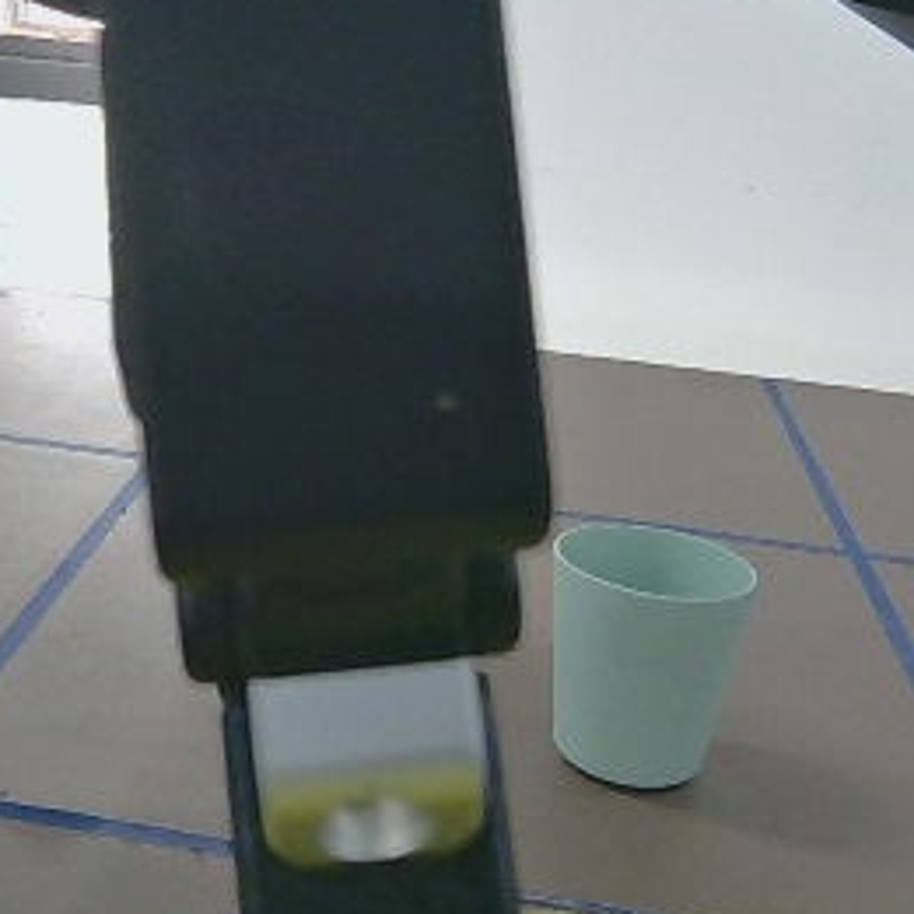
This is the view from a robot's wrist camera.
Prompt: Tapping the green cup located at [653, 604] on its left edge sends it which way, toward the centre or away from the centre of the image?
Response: away from the centre

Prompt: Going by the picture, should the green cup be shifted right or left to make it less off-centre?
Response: left

